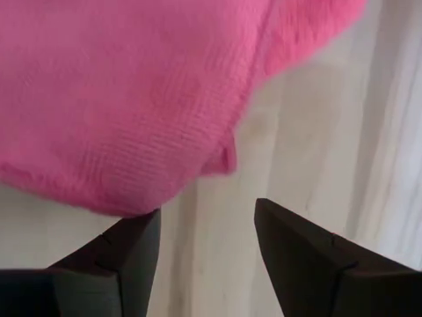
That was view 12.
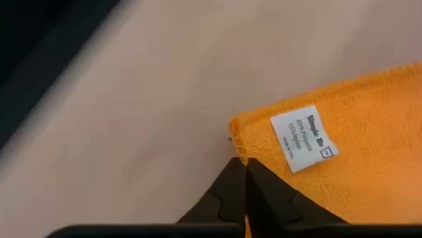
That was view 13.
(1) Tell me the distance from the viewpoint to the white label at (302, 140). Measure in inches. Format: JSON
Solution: {"estimate_in": 4.6}
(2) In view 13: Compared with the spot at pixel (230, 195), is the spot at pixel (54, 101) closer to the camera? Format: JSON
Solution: {"estimate": false}
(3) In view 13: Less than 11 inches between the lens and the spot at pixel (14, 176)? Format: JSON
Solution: {"estimate": true}
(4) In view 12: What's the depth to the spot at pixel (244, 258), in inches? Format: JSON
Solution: {"estimate_in": 6.5}
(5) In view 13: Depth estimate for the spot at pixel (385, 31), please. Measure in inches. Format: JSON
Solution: {"estimate_in": 5.0}
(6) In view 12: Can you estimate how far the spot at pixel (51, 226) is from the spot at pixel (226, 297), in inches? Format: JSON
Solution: {"estimate_in": 4.2}
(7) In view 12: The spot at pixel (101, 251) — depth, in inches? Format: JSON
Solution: {"estimate_in": 2.5}
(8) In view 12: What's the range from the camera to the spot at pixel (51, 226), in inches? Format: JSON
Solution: {"estimate_in": 4.2}
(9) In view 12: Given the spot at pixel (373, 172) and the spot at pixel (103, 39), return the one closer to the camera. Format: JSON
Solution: {"estimate": "spot at pixel (103, 39)"}
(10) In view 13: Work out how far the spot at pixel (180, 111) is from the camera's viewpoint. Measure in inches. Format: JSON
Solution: {"estimate_in": 5.0}
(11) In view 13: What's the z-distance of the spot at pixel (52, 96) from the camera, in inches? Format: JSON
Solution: {"estimate_in": 5.2}
